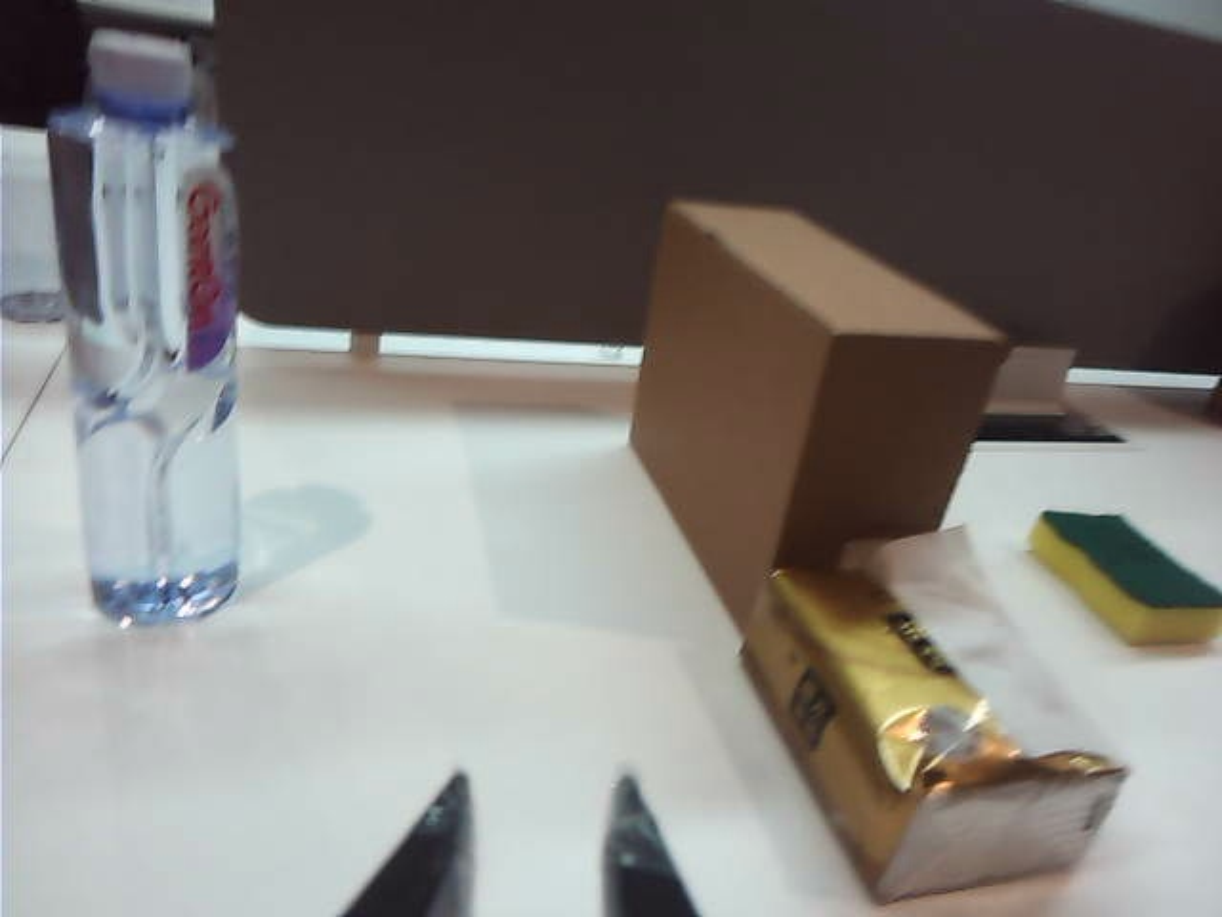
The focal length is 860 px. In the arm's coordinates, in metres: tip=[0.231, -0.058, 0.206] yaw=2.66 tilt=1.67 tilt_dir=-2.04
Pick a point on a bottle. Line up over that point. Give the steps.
Bottle: at (146, 211)
Where the gripper would land: below the picture
Offset right in the picture ≈ -0.168 m
Offset up in the picture ≈ 0.250 m
Picture right, in the arm's axes = (cos(yaw), sin(yaw)) = (cos(2.66), sin(2.66)) = (-0.886, 0.463)
Picture up, in the arm's axes = (-sin(yaw), cos(yaw)) = (-0.463, -0.886)
Move = offset right × picture right + offset up × picture up = -0.168 × (-0.886, 0.463) + 0.250 × (-0.463, -0.886) = (0.033, -0.299) m
Target = tip + move = (0.231, -0.058) + (0.033, -0.299) = (0.264, -0.357) m
Distance to move = √(0.033² + (-0.299)²) = 0.301 m
Lined up already (within 0.02 m)? 0.301 ≥ 0.02, so no
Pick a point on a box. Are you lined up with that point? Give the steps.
Box: at (812, 390)
Where the gripper would land: below the picture
Offset right in the picture ≈ 0.095 m
Offset up in the picture ≈ 0.291 m
Picture right, in the arm's axes = (cos(yaw), sin(yaw)) = (cos(2.66), sin(2.66)) = (-0.886, 0.463)
Picture up, in the arm's axes = (-sin(yaw), cos(yaw)) = (-0.463, -0.886)
Move = offset right × picture right + offset up × picture up = 0.095 × (-0.886, 0.463) + 0.291 × (-0.463, -0.886) = (-0.219, -0.214) m
Target = tip + move = (0.231, -0.058) + (-0.219, -0.214) = (0.012, -0.272) m
Distance to move = √((-0.219)² + (-0.214)²) = 0.306 m
Lined up (within 0.02 m)? 0.306 ≥ 0.02, so no
